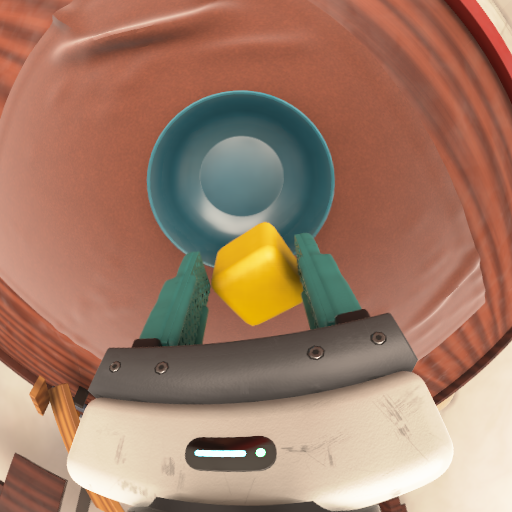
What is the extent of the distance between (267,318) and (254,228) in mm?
63

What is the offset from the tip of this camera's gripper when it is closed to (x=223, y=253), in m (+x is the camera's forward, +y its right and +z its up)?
(0.015, -0.019, 0.005)

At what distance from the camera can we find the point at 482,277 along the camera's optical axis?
1.016ft

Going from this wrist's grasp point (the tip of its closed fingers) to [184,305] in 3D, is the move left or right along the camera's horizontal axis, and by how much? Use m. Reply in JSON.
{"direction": "left", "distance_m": 0.028}

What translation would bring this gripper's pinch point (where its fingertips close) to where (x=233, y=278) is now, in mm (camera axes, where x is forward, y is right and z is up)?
(-11, -10, -10)

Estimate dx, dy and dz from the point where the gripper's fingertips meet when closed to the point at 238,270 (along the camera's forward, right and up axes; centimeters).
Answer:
(-1.2, -0.7, -0.5)

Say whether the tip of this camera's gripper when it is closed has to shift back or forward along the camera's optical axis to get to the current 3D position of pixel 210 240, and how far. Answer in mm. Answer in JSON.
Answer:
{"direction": "forward", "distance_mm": 75}

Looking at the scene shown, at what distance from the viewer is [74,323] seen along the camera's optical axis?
0.329 meters

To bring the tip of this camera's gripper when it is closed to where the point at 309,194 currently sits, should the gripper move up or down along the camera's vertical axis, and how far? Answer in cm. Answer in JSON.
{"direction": "up", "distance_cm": 6.0}

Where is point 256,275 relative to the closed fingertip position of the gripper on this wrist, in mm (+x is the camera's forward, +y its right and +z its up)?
(-13, 4, -8)

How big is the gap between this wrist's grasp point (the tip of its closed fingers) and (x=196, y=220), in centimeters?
10.0

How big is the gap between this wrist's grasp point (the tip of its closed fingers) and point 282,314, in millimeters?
184

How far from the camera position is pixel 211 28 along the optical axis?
5.88 inches

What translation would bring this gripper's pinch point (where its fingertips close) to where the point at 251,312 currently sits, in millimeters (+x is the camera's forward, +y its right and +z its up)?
(2, 1, -33)

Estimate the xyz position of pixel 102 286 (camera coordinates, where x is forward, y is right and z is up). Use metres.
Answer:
(0.289, -0.215, -0.043)

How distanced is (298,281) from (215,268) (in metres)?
0.055

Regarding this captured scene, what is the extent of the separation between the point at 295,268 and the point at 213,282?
0.176 feet

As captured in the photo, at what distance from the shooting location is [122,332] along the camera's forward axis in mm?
335

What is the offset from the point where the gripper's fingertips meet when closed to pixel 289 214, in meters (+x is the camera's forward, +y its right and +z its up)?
(0.075, 0.036, 0.044)

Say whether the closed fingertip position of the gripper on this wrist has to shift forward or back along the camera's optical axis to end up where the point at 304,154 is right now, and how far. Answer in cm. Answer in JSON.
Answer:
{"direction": "forward", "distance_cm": 4.3}
